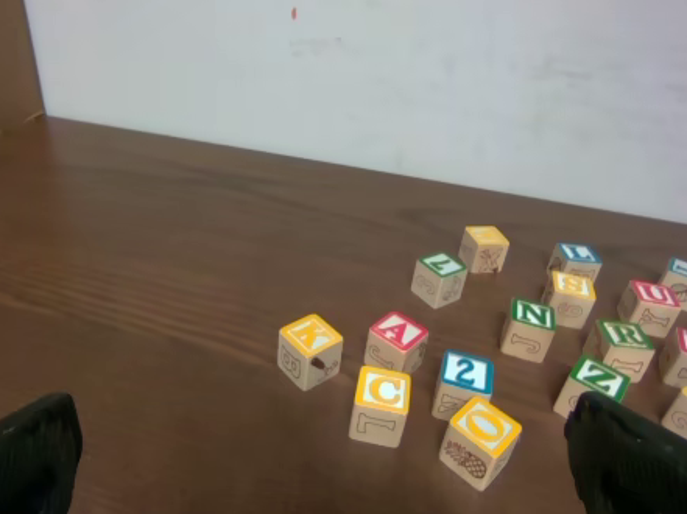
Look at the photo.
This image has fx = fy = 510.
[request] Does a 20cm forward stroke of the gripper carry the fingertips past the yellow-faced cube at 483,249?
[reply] No.
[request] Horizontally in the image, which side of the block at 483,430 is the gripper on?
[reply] Left.
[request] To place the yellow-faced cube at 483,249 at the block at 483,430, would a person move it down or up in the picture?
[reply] Down.
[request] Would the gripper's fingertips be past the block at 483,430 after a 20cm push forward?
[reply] Yes.
